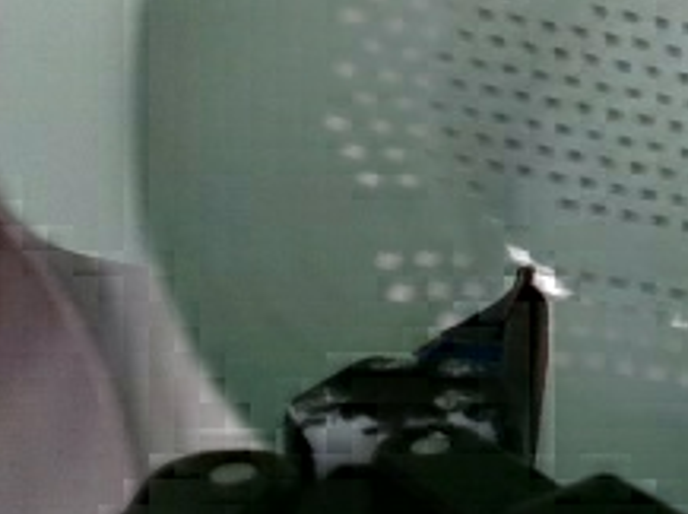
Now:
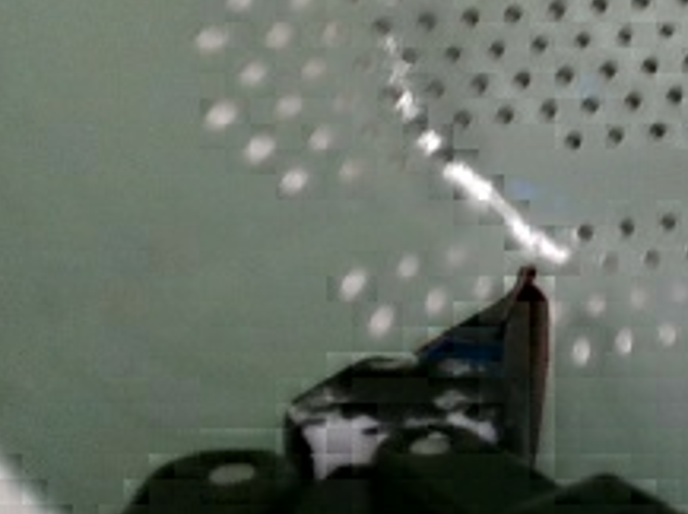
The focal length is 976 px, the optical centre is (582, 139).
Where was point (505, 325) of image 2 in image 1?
on the gripper
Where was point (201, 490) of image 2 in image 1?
on the gripper
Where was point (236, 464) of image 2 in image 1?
on the gripper
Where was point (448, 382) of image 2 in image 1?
on the gripper
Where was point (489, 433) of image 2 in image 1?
on the gripper
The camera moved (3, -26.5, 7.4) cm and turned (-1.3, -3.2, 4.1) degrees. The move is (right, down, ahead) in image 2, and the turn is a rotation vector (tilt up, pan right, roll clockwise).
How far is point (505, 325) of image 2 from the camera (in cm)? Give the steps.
In image 1: it moves with the camera, so can't triangulate
Depth ≈ 13.8 cm
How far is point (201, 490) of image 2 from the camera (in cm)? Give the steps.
In image 1: it moves with the camera, so can't triangulate
Depth ≈ 9.4 cm
